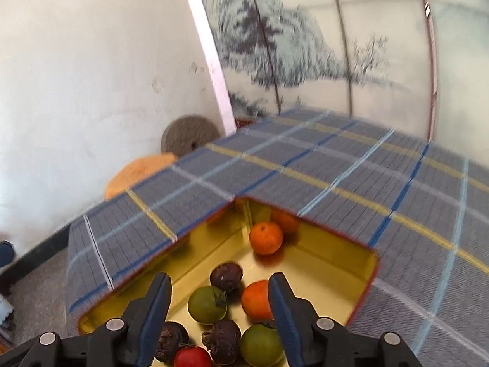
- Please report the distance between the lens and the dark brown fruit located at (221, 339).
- 16.5 cm, roughly.
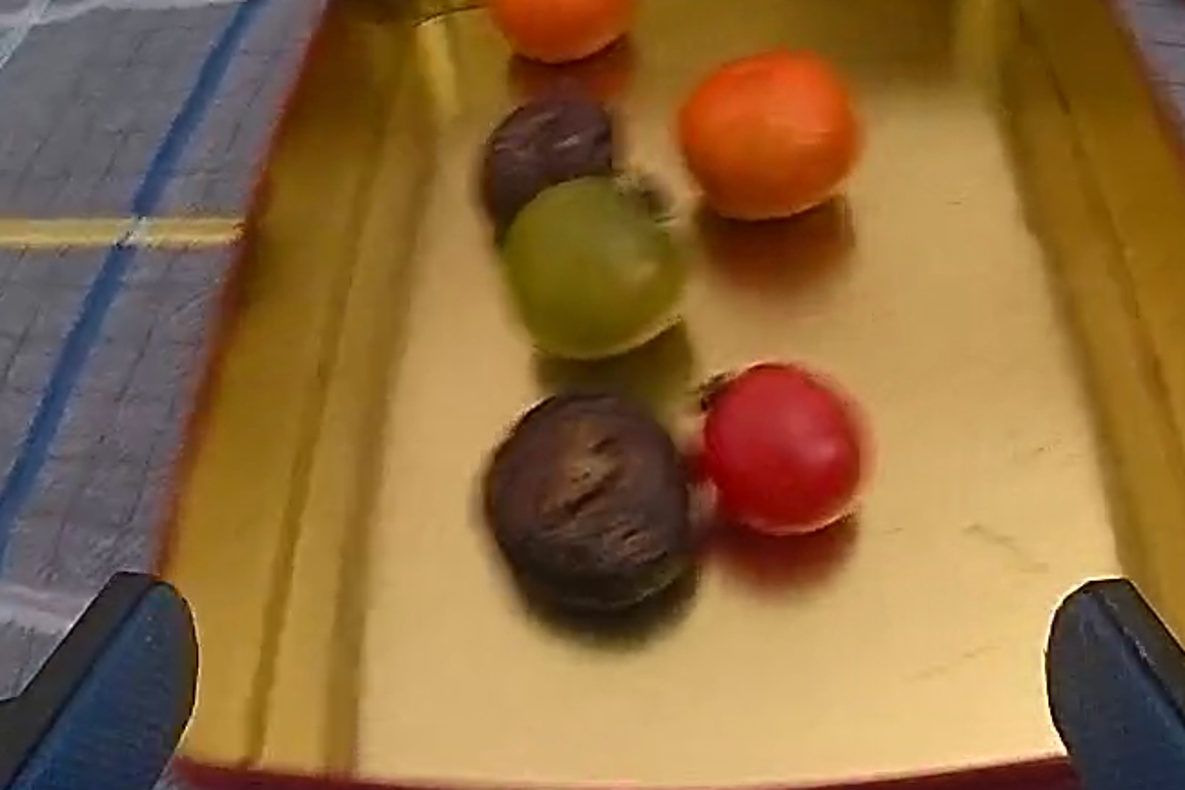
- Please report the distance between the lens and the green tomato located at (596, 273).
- 21.5 cm, roughly.
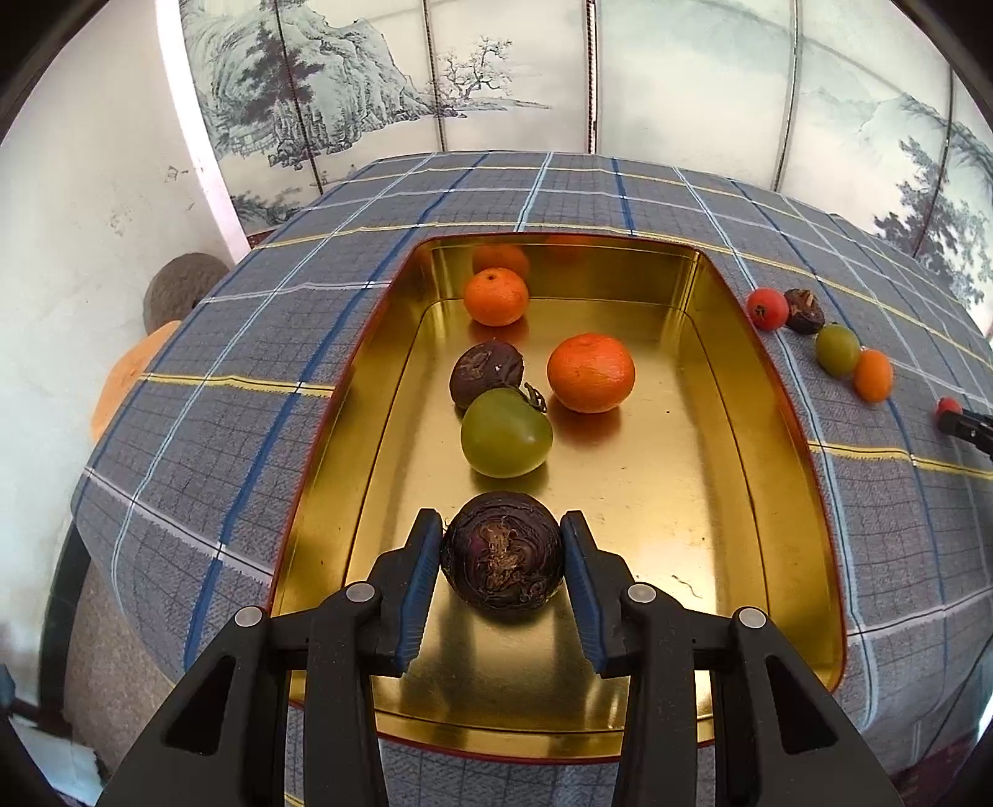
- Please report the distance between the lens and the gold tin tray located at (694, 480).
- 15.6 cm, roughly.
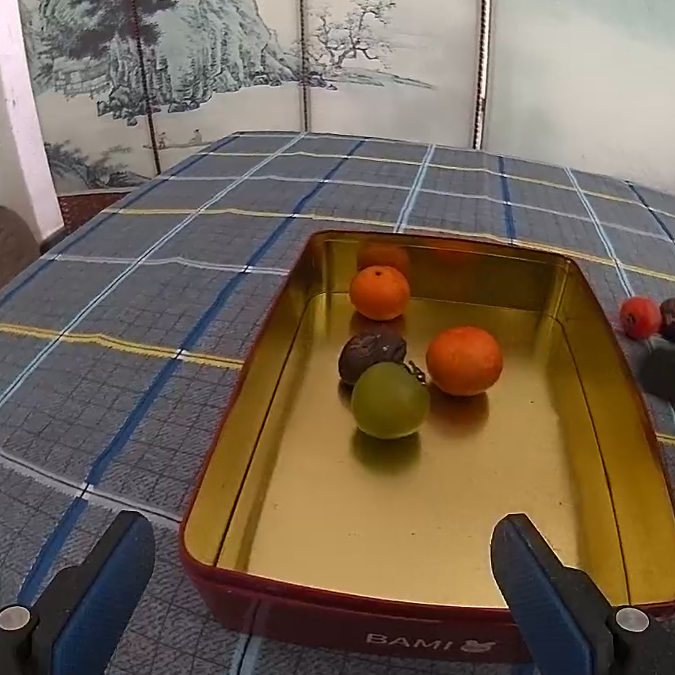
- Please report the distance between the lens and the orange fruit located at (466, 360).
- 23.8 cm, roughly.
